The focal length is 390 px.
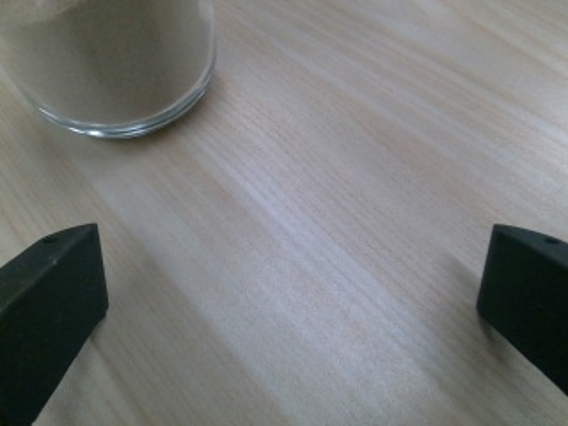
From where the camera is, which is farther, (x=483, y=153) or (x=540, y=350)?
(x=483, y=153)

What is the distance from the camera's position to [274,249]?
11.3 cm

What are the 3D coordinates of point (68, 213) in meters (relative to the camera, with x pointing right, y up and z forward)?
(-0.066, 0.000, 0.113)

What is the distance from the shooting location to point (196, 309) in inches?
4.05

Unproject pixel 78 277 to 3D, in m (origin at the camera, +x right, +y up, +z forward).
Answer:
(-0.040, -0.013, 0.072)

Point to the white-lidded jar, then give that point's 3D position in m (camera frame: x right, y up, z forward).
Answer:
(112,66), at (-0.045, 0.039, 0.099)

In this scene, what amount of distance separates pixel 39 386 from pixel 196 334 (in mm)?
42

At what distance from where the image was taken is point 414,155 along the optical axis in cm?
13.2

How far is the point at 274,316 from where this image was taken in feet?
0.340

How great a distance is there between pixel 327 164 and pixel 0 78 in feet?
0.408

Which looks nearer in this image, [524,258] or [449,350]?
[524,258]

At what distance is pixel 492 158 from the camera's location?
0.440 ft

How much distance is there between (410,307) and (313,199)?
0.042 m

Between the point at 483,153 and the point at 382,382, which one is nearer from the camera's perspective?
the point at 382,382

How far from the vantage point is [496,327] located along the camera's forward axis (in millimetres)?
91

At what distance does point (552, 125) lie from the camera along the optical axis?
5.64 inches

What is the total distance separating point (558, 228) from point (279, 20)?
0.126 meters

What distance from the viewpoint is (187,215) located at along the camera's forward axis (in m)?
0.115
